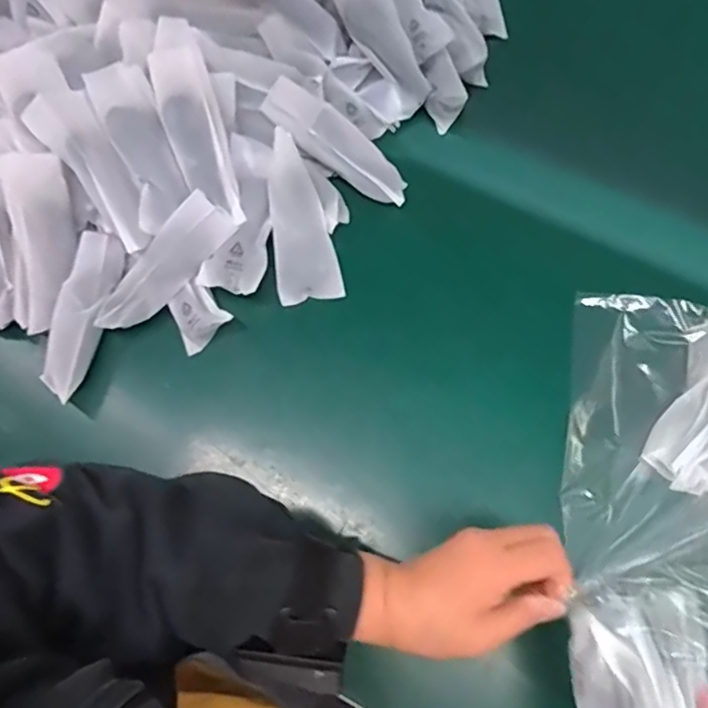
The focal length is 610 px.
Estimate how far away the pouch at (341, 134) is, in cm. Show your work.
Edge pixels: (267, 94), (404, 197)
Physical size ≈ 16.4 cm
Apparent size = √((404 - 267)² + (197 - 94)²) = 171 px
Distance from the camera = focal length · physical size / apparent size = 610 · 16.4 / 171 = 58.5 cm
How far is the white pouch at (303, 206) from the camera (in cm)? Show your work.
Edge pixels: (277, 126), (305, 300)
Physical size ≈ 16.5 cm
Apparent size = √((305 - 277)² + (300 - 126)²) = 176 px
Distance from the camera = focal length · physical size / apparent size = 610 · 16.5 / 176 = 57.2 cm
